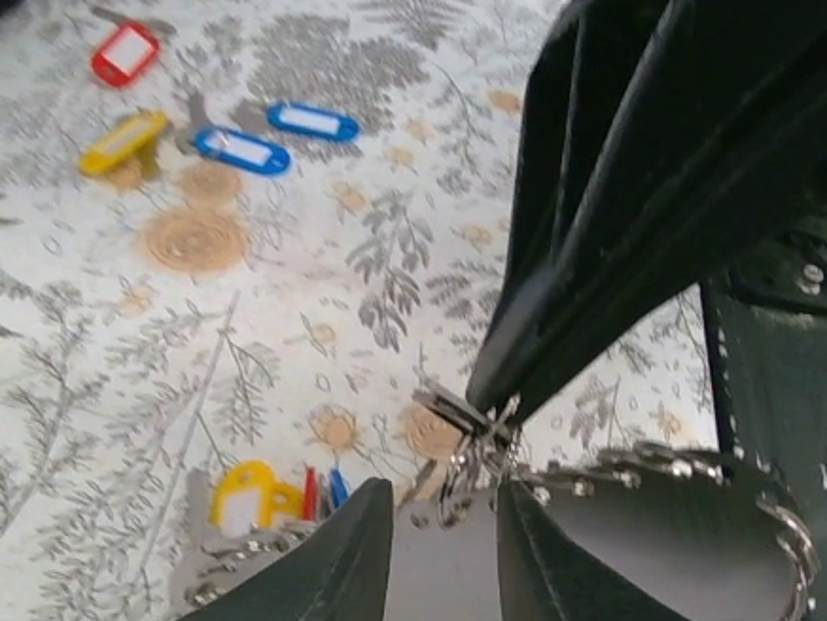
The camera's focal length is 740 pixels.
In a per-half count of items, which half's total, left or right, does the red tag @ 123,57 add to?
A) right B) left

B)

Is the gripper's horizontal pixel coordinate smaller or larger than the red tag @ 123,57's, when x is measured from the left edge of the camera image?
A) larger B) smaller

A)

When adding a border on one side to centre the yellow-tagged key @ 140,129, which side gets the border, left or right?
A) left B) right

A)

If a spotlight crossed the photo starting at the right edge, would it light the blue-tagged key @ 224,144 after or before lighting the centre?
A) before B) after

B)

